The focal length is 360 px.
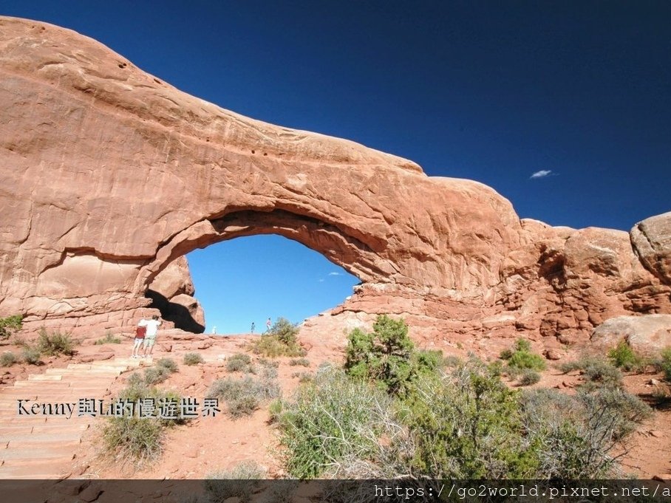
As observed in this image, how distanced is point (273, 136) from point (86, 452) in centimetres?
1486

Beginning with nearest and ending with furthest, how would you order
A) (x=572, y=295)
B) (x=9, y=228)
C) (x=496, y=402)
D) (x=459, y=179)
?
(x=496, y=402)
(x=9, y=228)
(x=572, y=295)
(x=459, y=179)

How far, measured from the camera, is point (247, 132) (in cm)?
1729

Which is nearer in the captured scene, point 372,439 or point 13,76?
point 372,439

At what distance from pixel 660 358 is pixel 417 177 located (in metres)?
12.1

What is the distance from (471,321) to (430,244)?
14.2ft

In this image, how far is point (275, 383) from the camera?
8.57 meters

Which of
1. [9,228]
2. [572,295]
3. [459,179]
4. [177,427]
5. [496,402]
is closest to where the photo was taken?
[496,402]

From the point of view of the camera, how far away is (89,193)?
1452 centimetres

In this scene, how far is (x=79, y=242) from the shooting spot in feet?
46.7

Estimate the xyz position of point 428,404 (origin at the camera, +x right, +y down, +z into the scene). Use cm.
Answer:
(109, 178, 420)

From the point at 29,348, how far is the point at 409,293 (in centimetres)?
1488

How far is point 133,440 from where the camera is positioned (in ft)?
18.5

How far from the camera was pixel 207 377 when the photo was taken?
30.7 feet

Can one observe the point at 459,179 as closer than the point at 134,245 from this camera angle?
No

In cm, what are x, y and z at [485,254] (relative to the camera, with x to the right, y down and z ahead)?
(769, 14, 1829)

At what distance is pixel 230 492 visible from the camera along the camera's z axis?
4531 millimetres

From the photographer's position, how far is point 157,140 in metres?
15.6

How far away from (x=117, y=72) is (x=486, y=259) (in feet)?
61.5

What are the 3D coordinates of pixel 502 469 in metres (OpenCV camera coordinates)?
(1.55, 2.01, 3.31)

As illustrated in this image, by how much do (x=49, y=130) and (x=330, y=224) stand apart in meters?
12.2

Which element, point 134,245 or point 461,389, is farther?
point 134,245

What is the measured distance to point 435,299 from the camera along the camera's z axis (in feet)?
59.6
